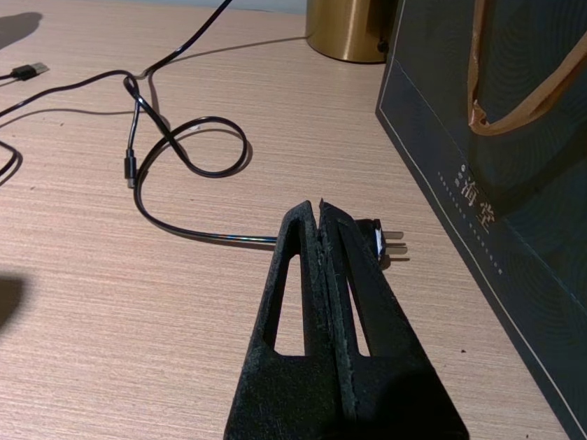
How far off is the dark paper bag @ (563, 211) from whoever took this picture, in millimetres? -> 215 millimetres
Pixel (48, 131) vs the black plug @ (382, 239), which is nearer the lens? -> The black plug @ (382, 239)
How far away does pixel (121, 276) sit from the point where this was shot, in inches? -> 11.1 inches
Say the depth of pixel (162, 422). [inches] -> 8.6 inches
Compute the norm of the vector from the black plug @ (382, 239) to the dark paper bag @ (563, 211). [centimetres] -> 10.8 centimetres
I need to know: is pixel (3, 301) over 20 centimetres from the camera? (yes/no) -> Yes
